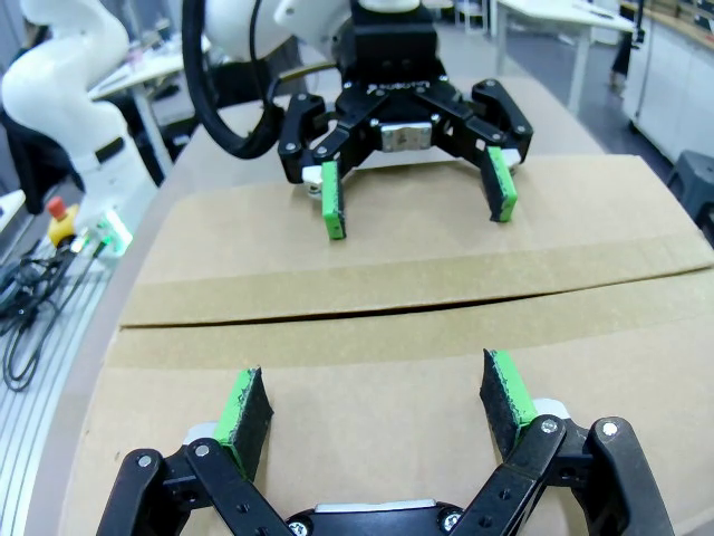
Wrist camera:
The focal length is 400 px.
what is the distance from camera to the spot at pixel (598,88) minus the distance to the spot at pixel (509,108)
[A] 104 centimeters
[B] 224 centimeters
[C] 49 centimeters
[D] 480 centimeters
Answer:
B
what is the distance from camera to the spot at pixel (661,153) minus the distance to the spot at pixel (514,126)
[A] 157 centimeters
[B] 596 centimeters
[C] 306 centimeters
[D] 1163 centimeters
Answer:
A
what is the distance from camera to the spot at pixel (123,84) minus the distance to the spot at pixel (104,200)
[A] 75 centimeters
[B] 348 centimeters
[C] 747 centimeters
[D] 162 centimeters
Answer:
A
